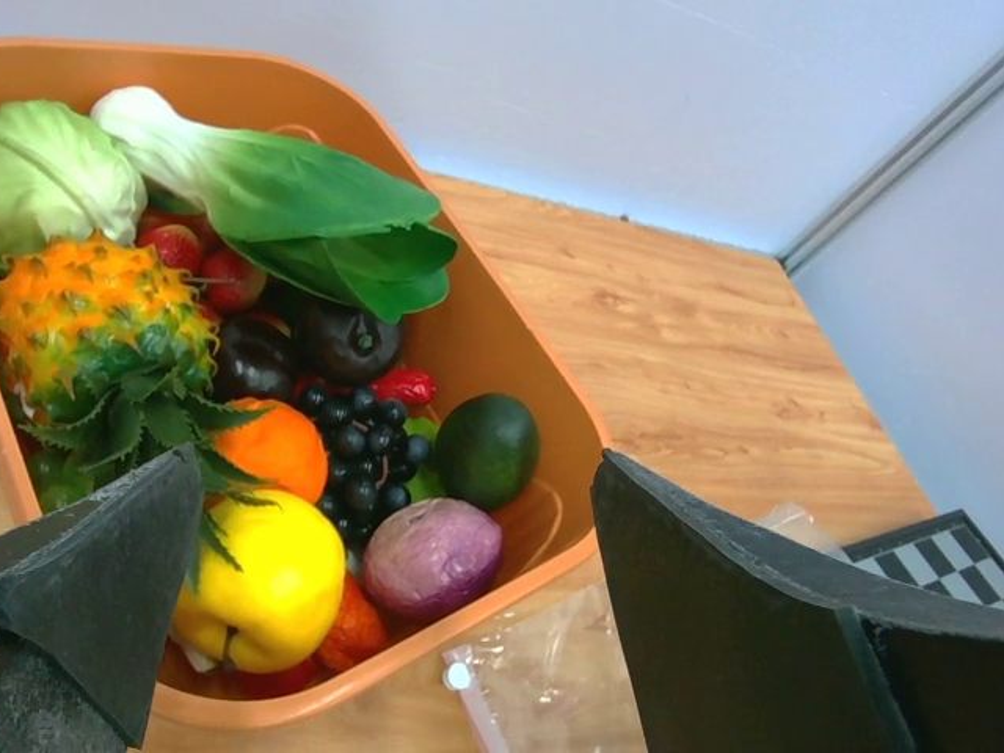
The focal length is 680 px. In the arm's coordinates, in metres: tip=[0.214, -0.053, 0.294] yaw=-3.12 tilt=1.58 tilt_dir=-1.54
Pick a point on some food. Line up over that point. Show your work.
Food: pixel (433, 548)
Spot straight below the gripper: (234, 700)
Error right in the picture: about 0.077 m
Error up in the picture: about 0.066 m
Picture right, in the arm's axes = (cos(yaw), sin(yaw)) = (cos(-3.12), sin(-3.12)) = (-1.000, -0.022)
Picture up, in the arm's axes = (-sin(yaw), cos(yaw)) = (0.022, -1.000)
Move = error right * picture right + error up * picture up = 0.077 * (-1.000, -0.022) + 0.066 * (0.022, -1.000) = (-0.076, -0.068) m
Target = tip + move = (0.214, -0.053) + (-0.076, -0.068) = (0.138, -0.121) m
Length of the move = sqrt((-0.076)^2 + (-0.068)^2) = 0.102 m
Already lined up (within 0.02 m)? 0.102 >= 0.02, so no
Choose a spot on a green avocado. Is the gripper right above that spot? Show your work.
Green avocado: pixel (485, 447)
Spot straight below the gripper: (234, 700)
Error right in the picture: about 0.102 m
Error up in the picture: about 0.121 m
Picture right, in the arm's axes = (cos(yaw), sin(yaw)) = (cos(-3.12), sin(-3.12)) = (-1.000, -0.022)
Picture up, in the arm's axes = (-sin(yaw), cos(yaw)) = (0.022, -1.000)
Move = error right * picture right + error up * picture up = 0.102 * (-1.000, -0.022) + 0.121 * (0.022, -1.000) = (-0.099, -0.123) m
Target = tip + move = (0.214, -0.053) + (-0.099, -0.123) = (0.115, -0.176) m
Length of the move = sqrt((-0.099)^2 + (-0.123)^2) = 0.158 m
Lined up (within 0.02 m)? 0.158 >= 0.02, so no
